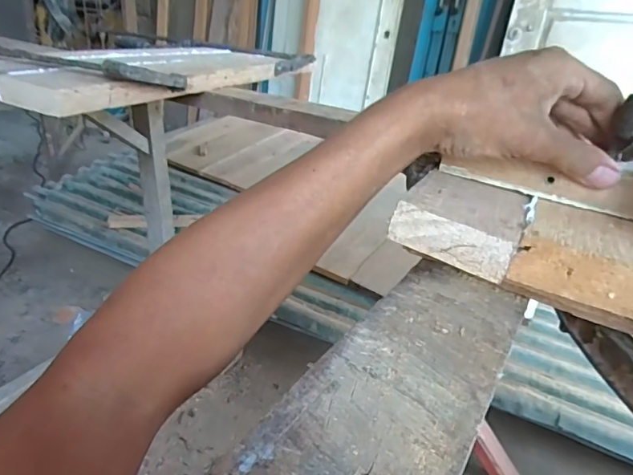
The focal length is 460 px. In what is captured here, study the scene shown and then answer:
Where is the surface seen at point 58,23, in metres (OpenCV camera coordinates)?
(-1.363, -1.127, 2.313)

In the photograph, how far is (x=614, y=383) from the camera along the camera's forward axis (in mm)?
316

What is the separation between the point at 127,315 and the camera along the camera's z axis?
247mm

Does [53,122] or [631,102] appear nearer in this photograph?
[631,102]

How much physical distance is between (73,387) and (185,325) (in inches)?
2.48

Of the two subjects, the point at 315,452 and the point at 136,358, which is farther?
the point at 136,358

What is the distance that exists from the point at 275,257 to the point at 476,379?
13.2cm

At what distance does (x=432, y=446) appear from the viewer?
0.699ft

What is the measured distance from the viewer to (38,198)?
5.492 feet

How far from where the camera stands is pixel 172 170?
1.89m

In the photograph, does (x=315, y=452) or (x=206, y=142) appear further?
(x=206, y=142)

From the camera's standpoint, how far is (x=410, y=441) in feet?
0.70

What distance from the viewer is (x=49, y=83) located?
510 mm

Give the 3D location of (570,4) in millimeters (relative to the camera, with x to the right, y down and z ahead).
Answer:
(1147, -1060, 2153)

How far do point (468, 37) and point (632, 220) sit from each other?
7.761ft

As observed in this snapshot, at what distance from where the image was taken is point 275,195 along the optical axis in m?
0.28

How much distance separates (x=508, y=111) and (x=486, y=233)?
0.263 feet

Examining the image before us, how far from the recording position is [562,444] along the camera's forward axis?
49.06 inches

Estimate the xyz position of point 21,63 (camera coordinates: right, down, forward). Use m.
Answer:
(-0.410, -0.241, 0.606)

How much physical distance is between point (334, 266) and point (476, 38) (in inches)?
64.85

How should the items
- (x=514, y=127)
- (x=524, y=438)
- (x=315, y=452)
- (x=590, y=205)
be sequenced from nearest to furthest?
(x=315, y=452), (x=514, y=127), (x=590, y=205), (x=524, y=438)

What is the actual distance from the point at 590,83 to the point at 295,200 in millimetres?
209

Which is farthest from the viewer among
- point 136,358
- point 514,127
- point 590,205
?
point 590,205
